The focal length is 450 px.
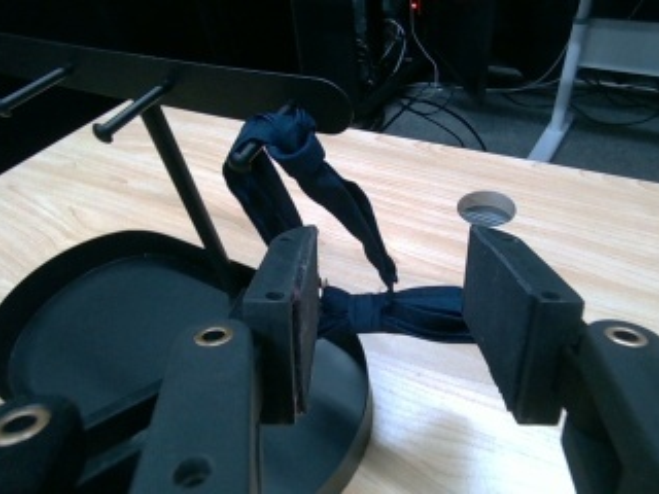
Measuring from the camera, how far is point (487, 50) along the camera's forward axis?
1389mm

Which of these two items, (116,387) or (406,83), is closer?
(116,387)

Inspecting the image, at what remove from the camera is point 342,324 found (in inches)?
8.67

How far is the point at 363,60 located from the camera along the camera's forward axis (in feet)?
5.431

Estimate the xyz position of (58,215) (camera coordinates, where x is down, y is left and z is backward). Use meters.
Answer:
(-0.033, 0.279, -0.478)

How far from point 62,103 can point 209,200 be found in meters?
0.934

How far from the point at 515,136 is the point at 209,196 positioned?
1395 mm

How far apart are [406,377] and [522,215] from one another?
0.596 feet

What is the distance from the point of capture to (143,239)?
0.389 meters

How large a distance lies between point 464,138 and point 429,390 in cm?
146.7

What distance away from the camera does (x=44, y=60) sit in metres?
0.240

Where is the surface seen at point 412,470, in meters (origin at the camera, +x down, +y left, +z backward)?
(0.122, -0.046, -0.241)

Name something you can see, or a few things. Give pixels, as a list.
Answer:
- strap [332,194]

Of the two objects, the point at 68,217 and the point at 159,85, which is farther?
the point at 68,217

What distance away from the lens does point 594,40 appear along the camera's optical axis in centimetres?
129.4

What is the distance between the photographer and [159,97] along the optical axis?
203 mm

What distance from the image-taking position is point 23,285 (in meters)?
0.361

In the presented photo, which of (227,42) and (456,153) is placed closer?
(456,153)
